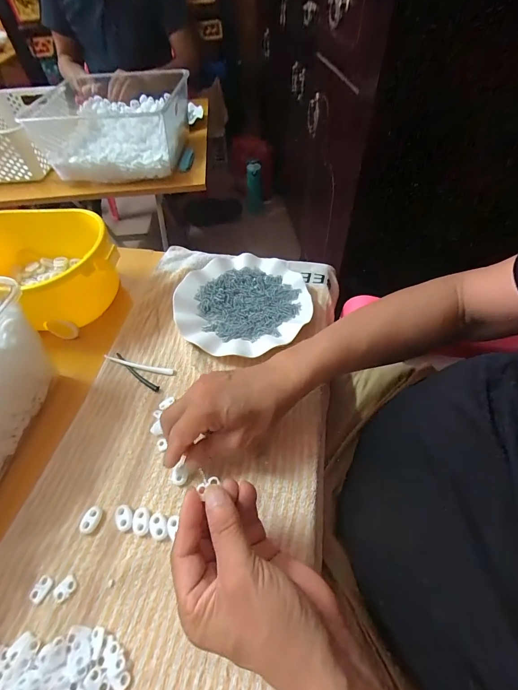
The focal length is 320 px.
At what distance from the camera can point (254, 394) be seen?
292 millimetres

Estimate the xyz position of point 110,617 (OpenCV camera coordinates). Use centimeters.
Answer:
(-12.1, 21.9, 26.7)

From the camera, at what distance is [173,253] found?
0.53 meters

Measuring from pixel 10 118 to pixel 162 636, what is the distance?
118.5 centimetres

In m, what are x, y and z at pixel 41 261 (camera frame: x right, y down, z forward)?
(-0.346, -0.133, 0.490)

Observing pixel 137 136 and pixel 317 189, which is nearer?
pixel 137 136

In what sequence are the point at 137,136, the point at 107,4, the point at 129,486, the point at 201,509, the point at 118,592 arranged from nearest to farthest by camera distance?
the point at 201,509 < the point at 118,592 < the point at 129,486 < the point at 137,136 < the point at 107,4

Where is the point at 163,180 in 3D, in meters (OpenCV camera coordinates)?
(-0.212, -0.364, 0.683)

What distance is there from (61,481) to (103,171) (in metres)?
0.63

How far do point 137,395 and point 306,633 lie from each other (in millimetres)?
274

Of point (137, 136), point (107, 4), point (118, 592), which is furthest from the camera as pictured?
point (107, 4)

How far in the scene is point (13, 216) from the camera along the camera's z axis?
1.430ft

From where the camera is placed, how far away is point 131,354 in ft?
1.37

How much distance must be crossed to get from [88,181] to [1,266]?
311 mm

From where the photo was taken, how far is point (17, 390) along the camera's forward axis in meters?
0.32

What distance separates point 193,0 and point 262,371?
1562 millimetres

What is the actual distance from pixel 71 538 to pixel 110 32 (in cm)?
136.7

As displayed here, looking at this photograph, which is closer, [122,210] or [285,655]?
[285,655]

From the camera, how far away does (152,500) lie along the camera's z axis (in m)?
0.32

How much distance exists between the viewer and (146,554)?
293 millimetres

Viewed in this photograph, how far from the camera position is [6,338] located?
29.7 cm

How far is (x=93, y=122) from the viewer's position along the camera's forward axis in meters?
0.75

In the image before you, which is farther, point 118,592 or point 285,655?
point 118,592
